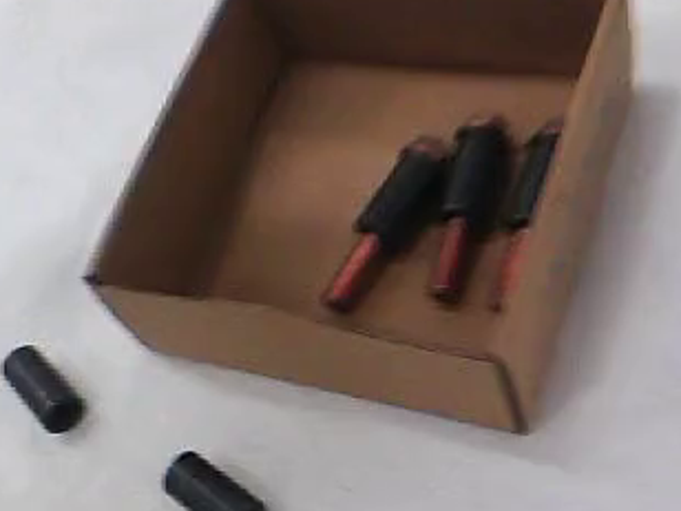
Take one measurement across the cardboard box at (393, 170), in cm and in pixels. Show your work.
Real size ≈ 15.9 cm
Edge pixels: (161, 118), (596, 216)
Size in the image = √((596 - 161)² + (216 - 118)²) = 446 px
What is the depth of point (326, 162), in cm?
42.4
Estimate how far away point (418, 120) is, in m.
0.420
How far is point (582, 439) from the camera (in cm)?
33.8
